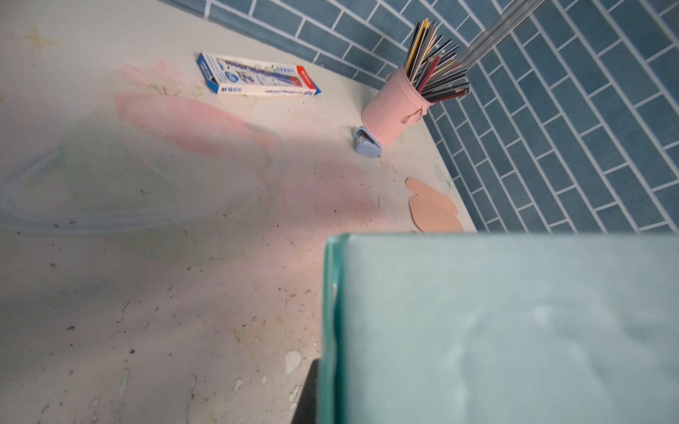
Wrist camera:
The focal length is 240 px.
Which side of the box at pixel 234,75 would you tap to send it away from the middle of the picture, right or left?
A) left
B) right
B
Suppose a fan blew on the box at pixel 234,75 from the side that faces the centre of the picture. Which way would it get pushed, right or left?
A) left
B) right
A
